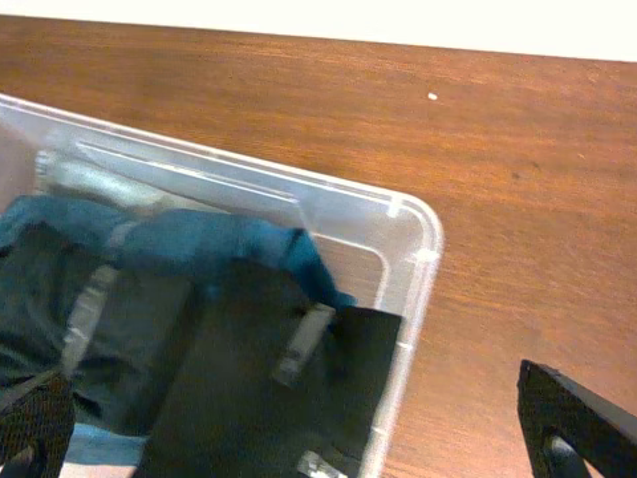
Which side would I find the black garment seen at <240, 425> on relative to my fingers, left or right?
=> left
What is the projected distance from the fingertips to the black garment seen at <240, 425> along the approach direction?
=> about 10.1 centimetres
As seen by the hand camera, should the hand move up or down to line up on the black garment seen at <240, 425>?
=> down
Check the distance from my fingertips to the blue garment seen at <183, 243>.
=> about 25.5 centimetres
